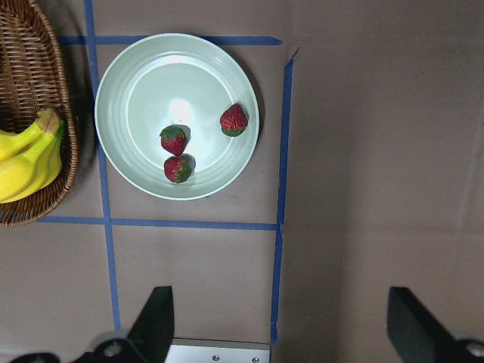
left or right for the plate located at (152, 84) -> Left.
left or right for the basket located at (30, 113) -> Left.
Along the gripper's pointing direction, how far is the fingertip plane from the plate located at (152, 84) (cm)? -> Approximately 28.9 centimeters.
In the wrist cam view, is the basket located at (30, 113) up or down from where the gripper points, and by how much (cm)? -> 11.2 centimeters up.
How far forward, along the gripper's axis, is the basket located at (30, 113) from the tips of the jaws (cm)? -> Approximately 29.7 centimeters.
What vertical offset, in the gripper frame, lies between the plate located at (152, 84) and the gripper's approach axis (cm)? -> 14.7 centimeters up.
